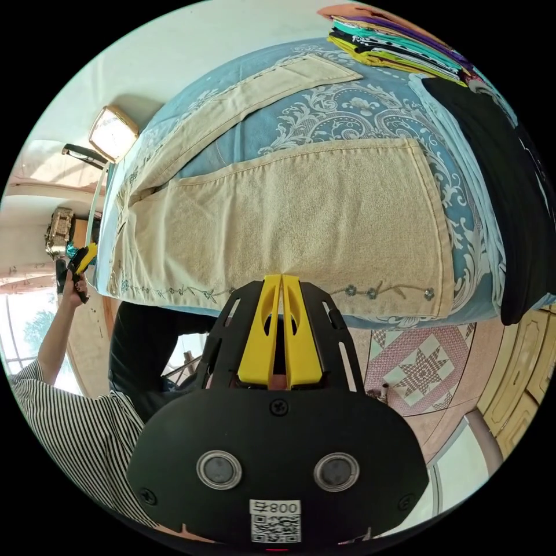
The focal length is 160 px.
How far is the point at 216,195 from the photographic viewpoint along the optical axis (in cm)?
21.0

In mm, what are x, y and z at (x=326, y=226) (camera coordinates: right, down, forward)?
(48, -57, 157)

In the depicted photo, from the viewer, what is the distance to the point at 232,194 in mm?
200

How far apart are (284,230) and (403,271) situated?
0.13 meters

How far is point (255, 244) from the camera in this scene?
7.29 inches

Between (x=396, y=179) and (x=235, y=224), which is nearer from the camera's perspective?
(x=396, y=179)

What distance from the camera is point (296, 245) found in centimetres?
16.8

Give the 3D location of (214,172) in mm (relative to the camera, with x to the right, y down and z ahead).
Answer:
(-106, -175, 214)

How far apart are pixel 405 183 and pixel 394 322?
15.4cm

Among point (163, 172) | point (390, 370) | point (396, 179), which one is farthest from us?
point (390, 370)

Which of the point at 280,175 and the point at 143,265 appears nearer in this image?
the point at 280,175

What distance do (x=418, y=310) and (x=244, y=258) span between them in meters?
0.20

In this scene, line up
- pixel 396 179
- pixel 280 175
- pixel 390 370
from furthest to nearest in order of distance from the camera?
pixel 390 370 → pixel 280 175 → pixel 396 179

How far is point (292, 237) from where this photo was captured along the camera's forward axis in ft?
0.56

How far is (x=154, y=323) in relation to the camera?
378mm

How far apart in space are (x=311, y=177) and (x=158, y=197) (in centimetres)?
32.5

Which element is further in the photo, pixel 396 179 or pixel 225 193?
pixel 225 193

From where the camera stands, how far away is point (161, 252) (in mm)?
252

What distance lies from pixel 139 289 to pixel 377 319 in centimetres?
45.2

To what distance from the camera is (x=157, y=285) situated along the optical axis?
26.1 centimetres

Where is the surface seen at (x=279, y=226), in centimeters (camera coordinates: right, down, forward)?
(-0.1, -6.2, 17.5)

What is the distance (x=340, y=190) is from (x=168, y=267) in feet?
0.93

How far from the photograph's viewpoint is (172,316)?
1.445 feet
